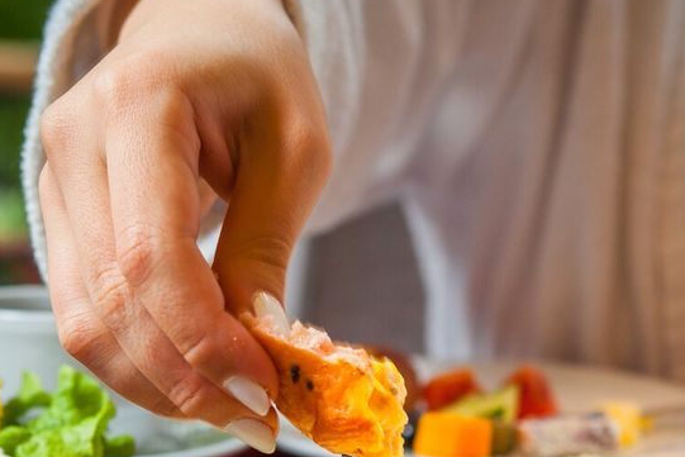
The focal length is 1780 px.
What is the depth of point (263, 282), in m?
0.562
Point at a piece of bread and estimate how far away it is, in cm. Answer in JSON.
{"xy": [336, 391], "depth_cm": 55.3}
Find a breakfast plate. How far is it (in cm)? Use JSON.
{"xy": [570, 401], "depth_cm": 93.5}
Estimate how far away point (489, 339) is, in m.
1.190
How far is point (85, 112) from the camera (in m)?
0.548
